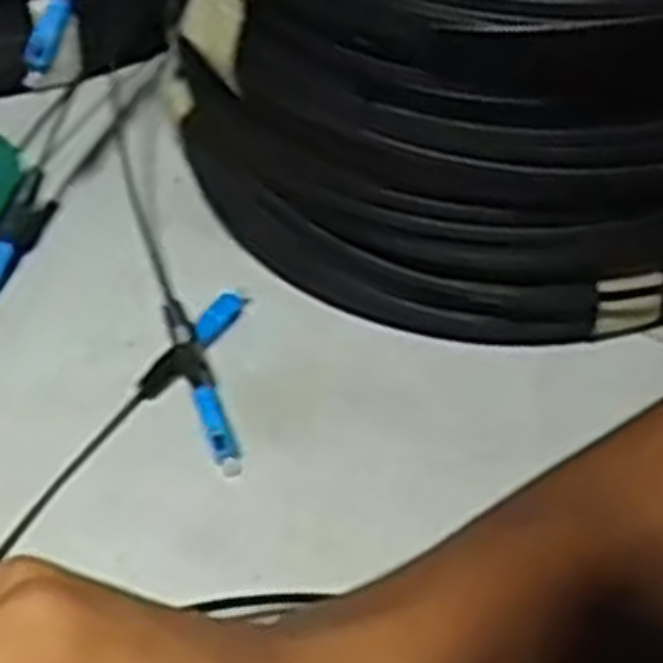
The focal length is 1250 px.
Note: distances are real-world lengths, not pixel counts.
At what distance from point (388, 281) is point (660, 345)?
0.10m

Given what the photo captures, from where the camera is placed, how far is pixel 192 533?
0.41 metres

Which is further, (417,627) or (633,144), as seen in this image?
(633,144)

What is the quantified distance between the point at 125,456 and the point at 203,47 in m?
0.14

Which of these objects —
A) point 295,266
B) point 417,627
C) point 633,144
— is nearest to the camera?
point 417,627

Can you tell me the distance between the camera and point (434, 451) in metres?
0.44

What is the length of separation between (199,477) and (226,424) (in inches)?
0.82

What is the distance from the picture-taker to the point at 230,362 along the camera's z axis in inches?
18.06

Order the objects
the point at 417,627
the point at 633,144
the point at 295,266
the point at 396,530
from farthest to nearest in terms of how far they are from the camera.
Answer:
the point at 295,266, the point at 396,530, the point at 633,144, the point at 417,627

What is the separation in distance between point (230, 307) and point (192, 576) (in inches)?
4.28

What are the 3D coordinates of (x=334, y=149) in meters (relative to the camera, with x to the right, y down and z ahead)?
(0.001, -0.059, 0.408)

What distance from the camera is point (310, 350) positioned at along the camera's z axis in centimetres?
46.7

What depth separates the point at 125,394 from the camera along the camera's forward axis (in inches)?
17.74

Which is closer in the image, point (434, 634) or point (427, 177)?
point (434, 634)

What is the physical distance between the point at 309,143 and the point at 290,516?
0.12 metres

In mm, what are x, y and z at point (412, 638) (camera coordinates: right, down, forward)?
(19, 73, 300)

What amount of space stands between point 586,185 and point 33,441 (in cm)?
20.8

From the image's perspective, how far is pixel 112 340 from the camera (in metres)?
0.47

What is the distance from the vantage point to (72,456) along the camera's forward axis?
0.43 meters

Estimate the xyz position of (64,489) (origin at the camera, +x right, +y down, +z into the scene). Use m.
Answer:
(-0.091, 0.054, 0.425)

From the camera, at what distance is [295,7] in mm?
370

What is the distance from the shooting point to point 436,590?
313mm

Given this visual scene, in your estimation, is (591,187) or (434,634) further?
(591,187)
